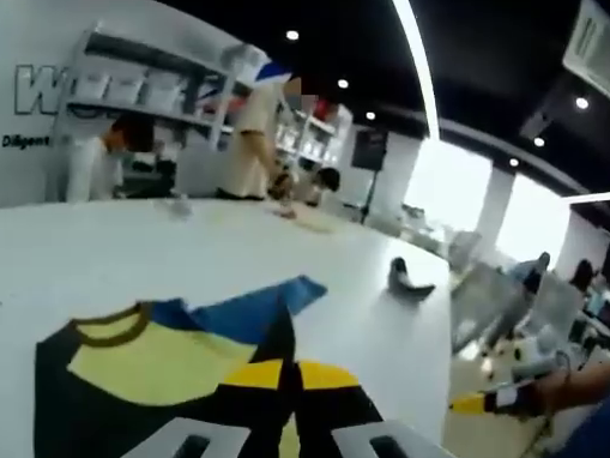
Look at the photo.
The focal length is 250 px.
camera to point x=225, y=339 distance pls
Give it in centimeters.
33.5 cm from the camera.
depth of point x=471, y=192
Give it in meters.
Approximately 4.788 m.
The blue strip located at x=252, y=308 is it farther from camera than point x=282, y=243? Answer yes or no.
No.
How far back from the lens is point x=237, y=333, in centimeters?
Its depth is about 36.2 cm.
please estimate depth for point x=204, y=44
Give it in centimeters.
Point x=204, y=44 sits about 229.9 cm away.
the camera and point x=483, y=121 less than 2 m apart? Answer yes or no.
No.
